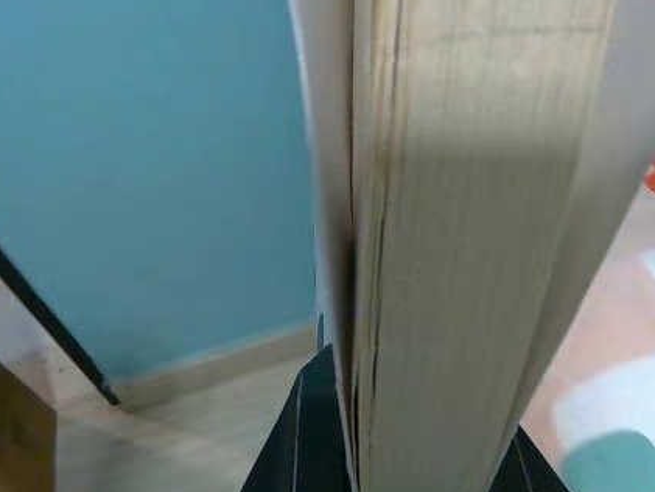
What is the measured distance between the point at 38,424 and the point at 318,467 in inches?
37.88

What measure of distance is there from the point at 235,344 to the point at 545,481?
2.863 feet

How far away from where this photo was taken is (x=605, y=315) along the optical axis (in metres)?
0.338

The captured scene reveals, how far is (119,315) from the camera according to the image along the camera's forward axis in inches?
32.38

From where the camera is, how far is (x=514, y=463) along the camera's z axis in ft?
0.242

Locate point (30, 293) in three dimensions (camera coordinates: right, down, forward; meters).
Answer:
(-0.355, 0.057, 0.764)

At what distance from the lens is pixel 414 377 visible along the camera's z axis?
0.057 metres

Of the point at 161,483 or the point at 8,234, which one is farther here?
the point at 161,483

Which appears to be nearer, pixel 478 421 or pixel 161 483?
pixel 478 421

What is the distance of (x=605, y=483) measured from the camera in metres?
0.305

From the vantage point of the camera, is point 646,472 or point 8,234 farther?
point 8,234

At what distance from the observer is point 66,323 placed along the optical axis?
2.663ft

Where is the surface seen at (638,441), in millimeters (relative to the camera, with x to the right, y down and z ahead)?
(152, 95, 306)

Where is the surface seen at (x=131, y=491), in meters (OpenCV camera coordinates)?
(-0.270, 0.337, 0.864)

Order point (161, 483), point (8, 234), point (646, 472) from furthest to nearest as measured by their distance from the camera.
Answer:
point (161, 483)
point (8, 234)
point (646, 472)

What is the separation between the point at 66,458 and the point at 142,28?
63.7 cm

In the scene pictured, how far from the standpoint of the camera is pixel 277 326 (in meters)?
0.920

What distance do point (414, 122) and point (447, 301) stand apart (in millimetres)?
15

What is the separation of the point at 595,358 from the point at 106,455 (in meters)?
0.774

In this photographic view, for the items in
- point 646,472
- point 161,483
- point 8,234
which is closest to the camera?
point 646,472

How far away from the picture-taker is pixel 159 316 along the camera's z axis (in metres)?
0.841

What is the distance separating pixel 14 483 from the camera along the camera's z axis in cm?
80.9

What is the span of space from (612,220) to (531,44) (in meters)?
0.018
